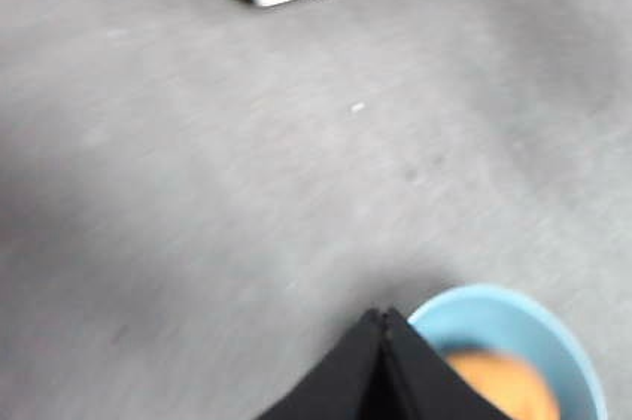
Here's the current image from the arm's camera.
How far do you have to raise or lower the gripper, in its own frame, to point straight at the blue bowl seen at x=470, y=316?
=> Move 11.3 centimetres down.
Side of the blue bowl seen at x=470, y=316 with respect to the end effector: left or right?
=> Right!
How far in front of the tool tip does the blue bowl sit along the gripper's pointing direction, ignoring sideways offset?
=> 20.5 centimetres or so.
